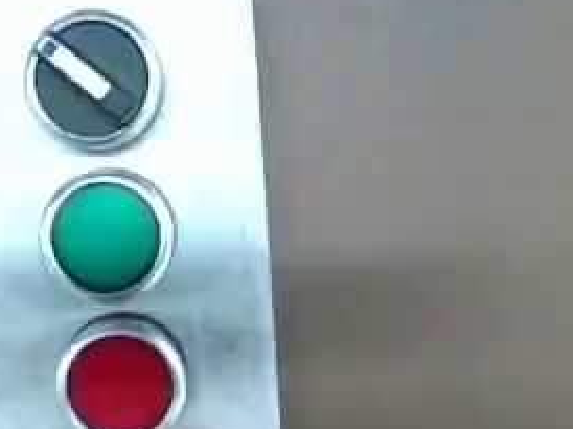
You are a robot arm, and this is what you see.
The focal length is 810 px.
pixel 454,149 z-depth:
0.256 m
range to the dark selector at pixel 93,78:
0.165 m
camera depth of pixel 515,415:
0.263 m
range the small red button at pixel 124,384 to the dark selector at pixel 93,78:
0.065 m
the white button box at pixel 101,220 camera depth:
0.171 m
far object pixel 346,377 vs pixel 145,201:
Pixel 346,377
